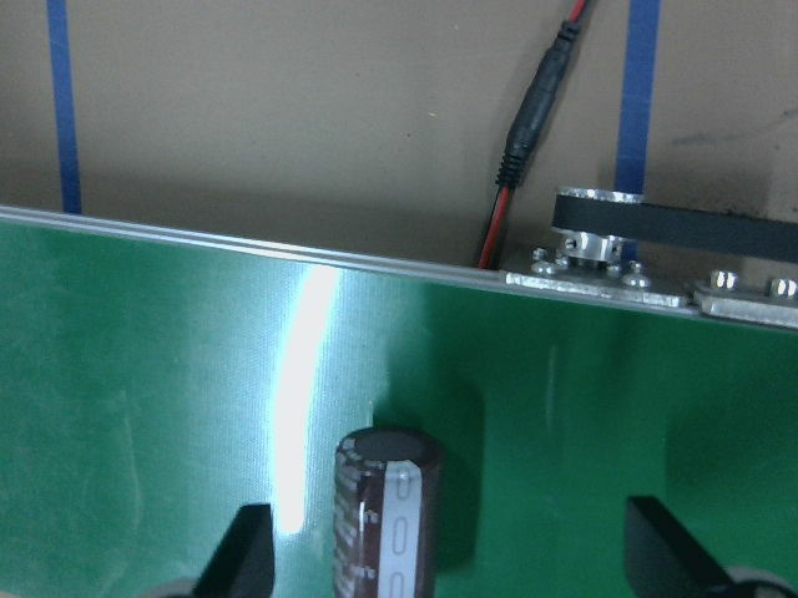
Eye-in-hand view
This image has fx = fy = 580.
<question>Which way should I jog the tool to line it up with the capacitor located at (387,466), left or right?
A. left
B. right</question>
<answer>A. left</answer>
